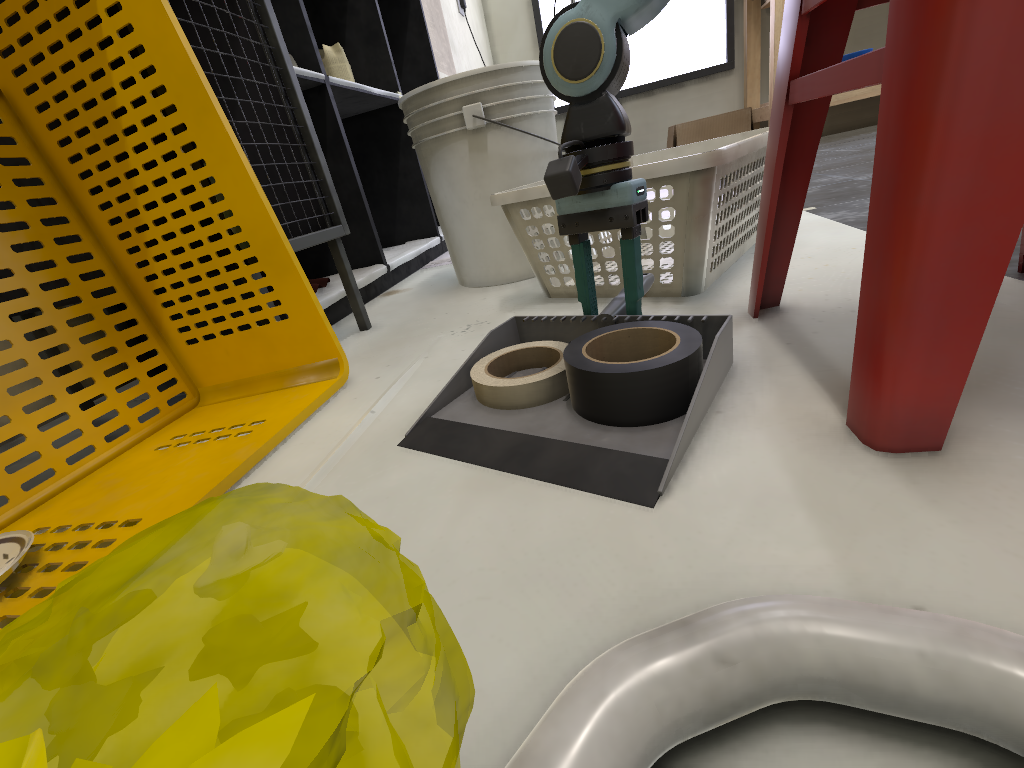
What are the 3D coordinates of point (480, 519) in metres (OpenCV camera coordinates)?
(-0.021, 0.092, 0.313)

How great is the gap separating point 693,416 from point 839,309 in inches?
11.32

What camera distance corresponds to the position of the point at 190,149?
0.54 m

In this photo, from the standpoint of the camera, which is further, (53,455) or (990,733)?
(53,455)

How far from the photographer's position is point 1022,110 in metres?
0.21

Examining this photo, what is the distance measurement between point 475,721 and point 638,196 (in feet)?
1.36

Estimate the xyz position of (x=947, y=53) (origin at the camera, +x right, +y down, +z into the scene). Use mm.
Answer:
(205, -155, 218)

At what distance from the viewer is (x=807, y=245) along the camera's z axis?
0.74m

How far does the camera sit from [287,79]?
2.262 ft

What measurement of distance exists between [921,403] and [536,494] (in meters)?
0.24

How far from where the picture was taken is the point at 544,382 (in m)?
0.43

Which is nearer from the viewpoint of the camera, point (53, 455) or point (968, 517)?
point (968, 517)

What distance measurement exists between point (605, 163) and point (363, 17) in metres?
1.34

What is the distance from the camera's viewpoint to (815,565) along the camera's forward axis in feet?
0.75

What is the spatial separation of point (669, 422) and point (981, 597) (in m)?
0.19

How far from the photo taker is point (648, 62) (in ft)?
8.96

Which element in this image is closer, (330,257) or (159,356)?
(159,356)

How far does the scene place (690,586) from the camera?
0.23 m

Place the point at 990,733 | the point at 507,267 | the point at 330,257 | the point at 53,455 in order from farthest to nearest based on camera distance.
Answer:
the point at 330,257, the point at 507,267, the point at 53,455, the point at 990,733

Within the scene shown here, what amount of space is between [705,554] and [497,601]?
4.52 inches

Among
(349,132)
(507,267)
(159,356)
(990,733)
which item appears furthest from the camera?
(349,132)

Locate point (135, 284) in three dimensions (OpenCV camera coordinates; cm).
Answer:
(-48.7, -12.9, 59.8)

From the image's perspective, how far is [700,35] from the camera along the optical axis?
263.3 cm
